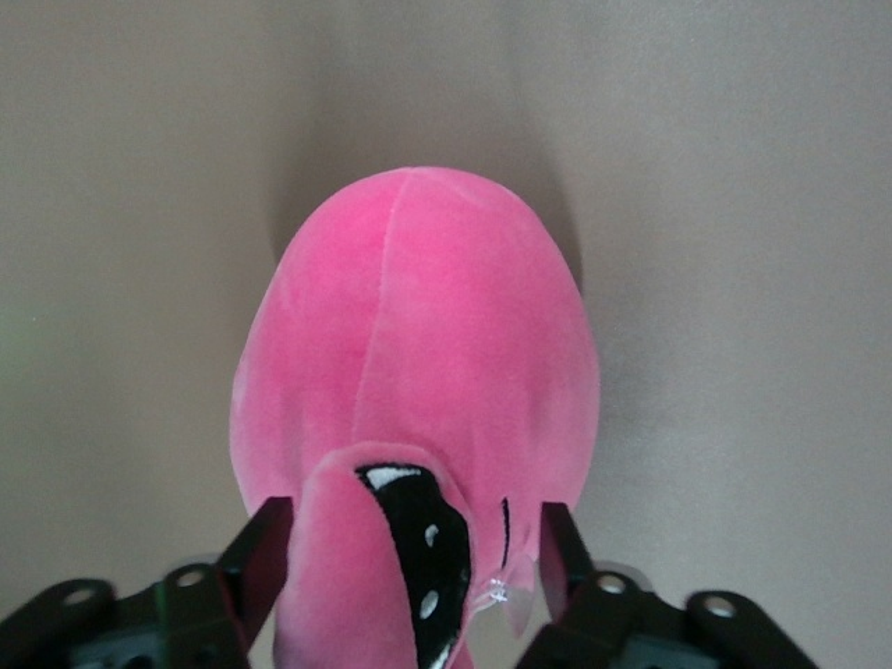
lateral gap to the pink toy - Right by 2 millimetres.
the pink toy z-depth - 137 millimetres.
